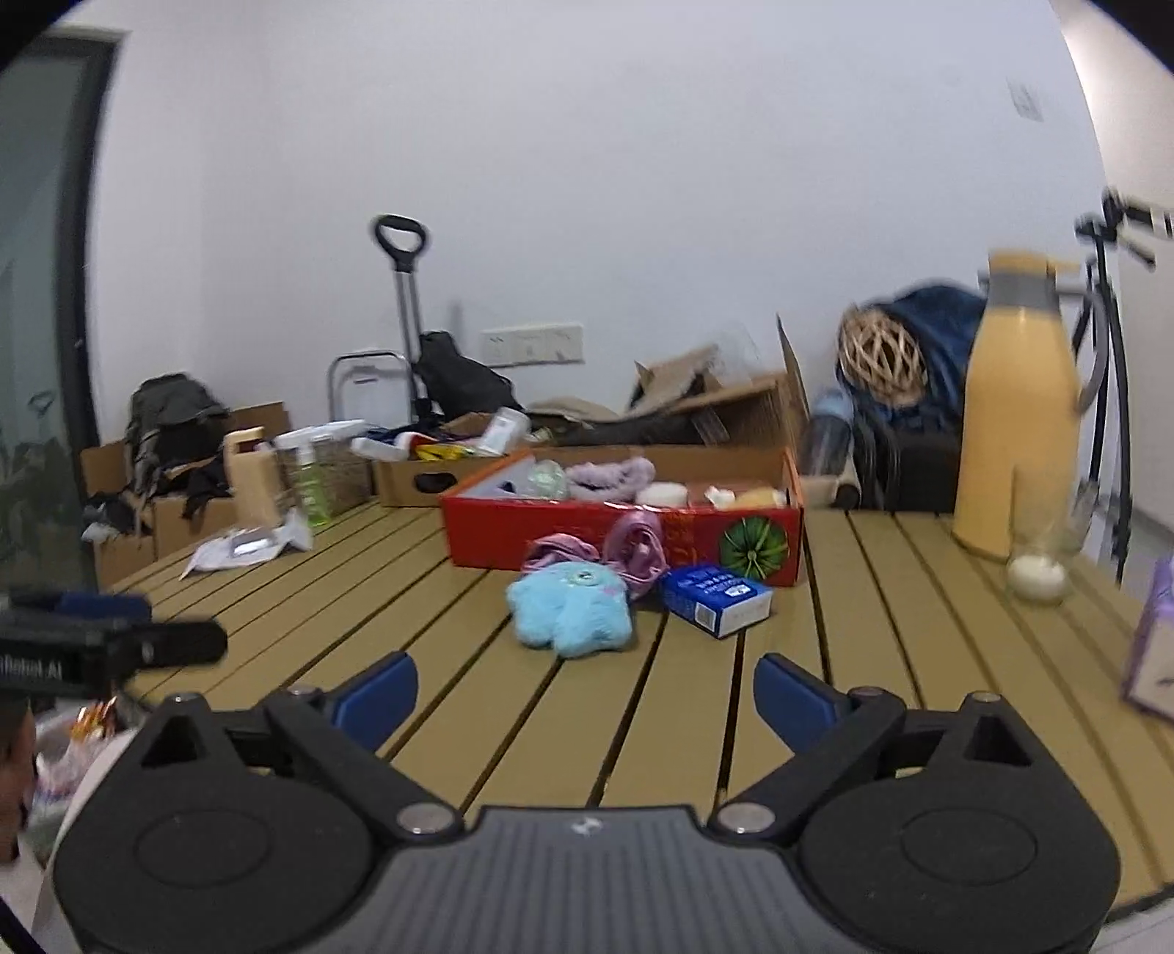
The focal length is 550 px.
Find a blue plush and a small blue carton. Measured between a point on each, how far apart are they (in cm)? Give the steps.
Blue plush: pixel (572, 607), depth ≈ 36.7 cm
Small blue carton: pixel (706, 594), depth ≈ 37.4 cm
Offset across the image ≈ 9.4 cm
Depth offset = 37.4 - 36.7 = 0.7 cm
Distance = √(offset across the image² + depth offset²) = √(9.4² + 0.7²) = 9.4 cm
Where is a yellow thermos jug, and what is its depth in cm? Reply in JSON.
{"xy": [1025, 395], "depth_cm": 37.2}
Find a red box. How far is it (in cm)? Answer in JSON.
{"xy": [491, 531], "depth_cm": 49.1}
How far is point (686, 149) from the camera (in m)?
0.965
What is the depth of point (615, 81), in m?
0.939
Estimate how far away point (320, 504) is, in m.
0.686
